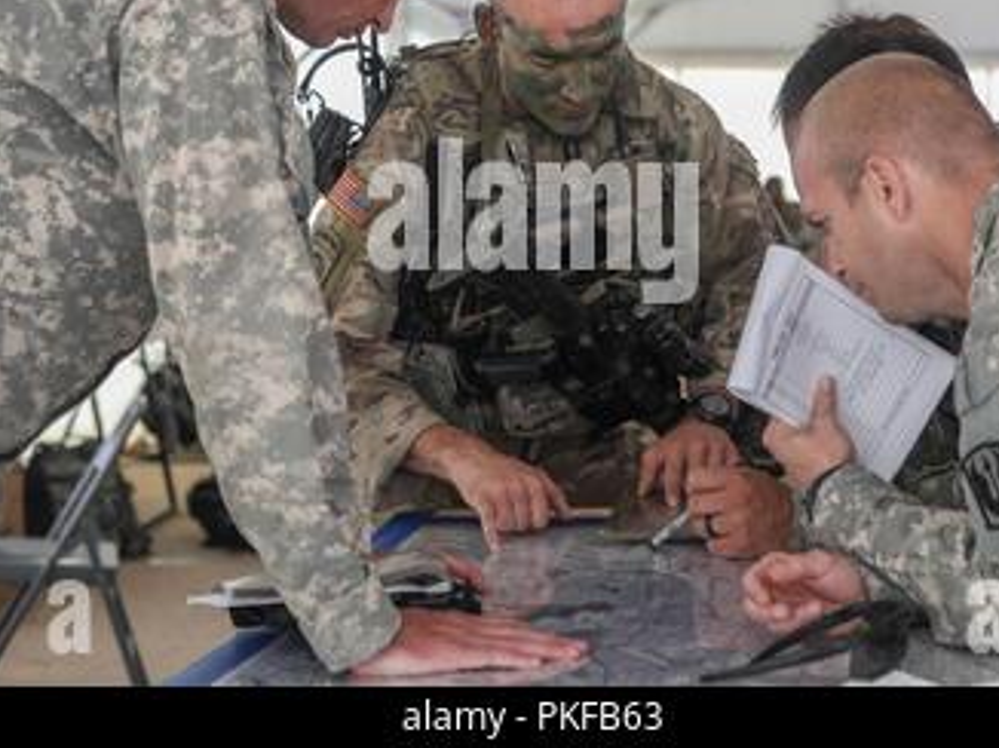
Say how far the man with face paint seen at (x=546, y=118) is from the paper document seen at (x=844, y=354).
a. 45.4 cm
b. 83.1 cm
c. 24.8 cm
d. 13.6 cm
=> b
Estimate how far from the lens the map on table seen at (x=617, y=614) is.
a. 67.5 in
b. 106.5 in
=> b
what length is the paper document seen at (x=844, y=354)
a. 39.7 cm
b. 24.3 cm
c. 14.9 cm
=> b
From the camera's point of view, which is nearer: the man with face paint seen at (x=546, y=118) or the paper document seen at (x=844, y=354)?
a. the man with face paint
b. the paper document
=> b
